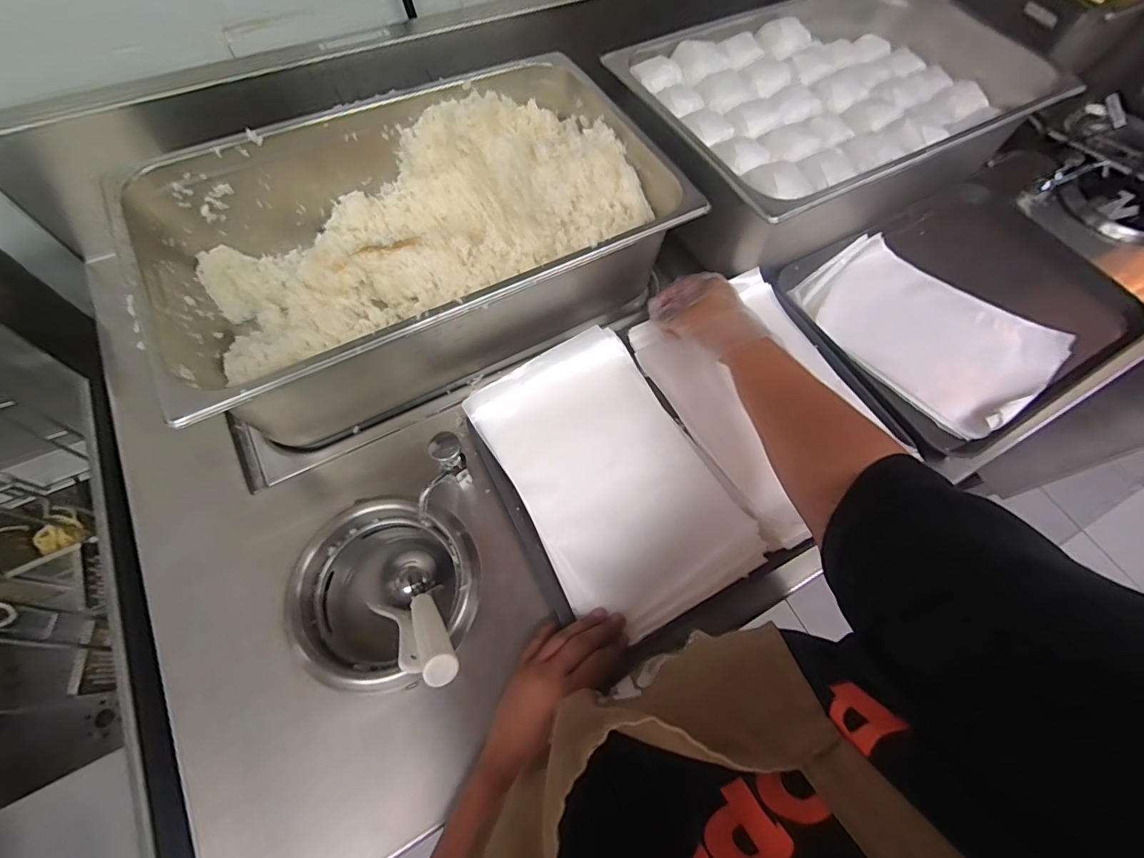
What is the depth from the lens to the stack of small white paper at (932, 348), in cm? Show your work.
Opposite edges: (803, 280), (1034, 399)
True span parallel to the image plane ≈ 31.3 cm
Span in pixels = √((1034 - 803)² + (399 - 280)²) = 260 px
Focal length ≈ 480 px
Distance from the camera = focal length × true span / span in pixels = 480 × 31.3 / 260 = 57.8 cm
